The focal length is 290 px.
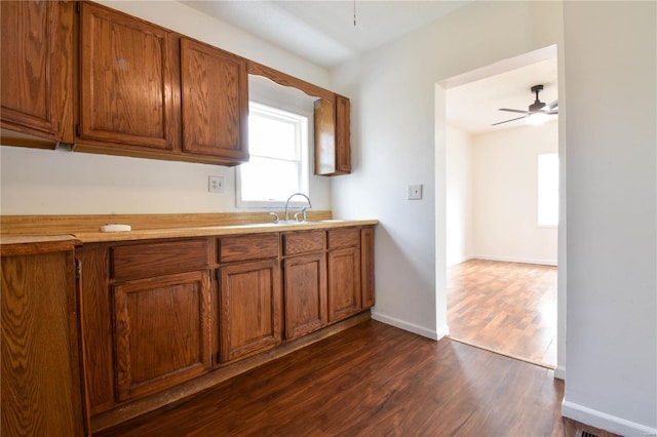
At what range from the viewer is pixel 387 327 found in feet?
8.41

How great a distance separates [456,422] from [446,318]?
3.76ft

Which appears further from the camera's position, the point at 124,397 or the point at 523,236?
the point at 523,236

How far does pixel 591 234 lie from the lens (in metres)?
1.38

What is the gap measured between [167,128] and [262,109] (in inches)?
40.6

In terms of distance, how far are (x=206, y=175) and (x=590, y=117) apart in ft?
7.64

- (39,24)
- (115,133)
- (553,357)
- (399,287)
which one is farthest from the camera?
(399,287)

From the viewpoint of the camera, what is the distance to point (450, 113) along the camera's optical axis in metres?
4.61

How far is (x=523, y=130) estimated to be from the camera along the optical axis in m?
5.34

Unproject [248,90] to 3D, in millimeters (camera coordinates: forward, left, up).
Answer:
(2314, 632, 1016)

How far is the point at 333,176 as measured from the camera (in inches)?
122

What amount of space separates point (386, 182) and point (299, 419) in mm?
1902

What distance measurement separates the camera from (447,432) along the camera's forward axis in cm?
133

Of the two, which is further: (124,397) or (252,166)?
(252,166)

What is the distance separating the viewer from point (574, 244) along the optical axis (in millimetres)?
1423

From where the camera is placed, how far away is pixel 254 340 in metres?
1.87

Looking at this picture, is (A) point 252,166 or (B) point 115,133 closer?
(B) point 115,133

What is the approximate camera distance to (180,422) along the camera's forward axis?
143 centimetres

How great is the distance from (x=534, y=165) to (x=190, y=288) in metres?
5.96

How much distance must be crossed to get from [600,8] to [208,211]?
2503 mm

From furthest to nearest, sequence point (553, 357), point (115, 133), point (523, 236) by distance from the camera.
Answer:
point (523, 236) → point (553, 357) → point (115, 133)

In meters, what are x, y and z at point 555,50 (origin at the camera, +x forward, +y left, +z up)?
(1.81, -1.41, 1.04)

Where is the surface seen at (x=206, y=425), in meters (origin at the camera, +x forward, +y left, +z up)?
(1.41, 0.59, -1.00)
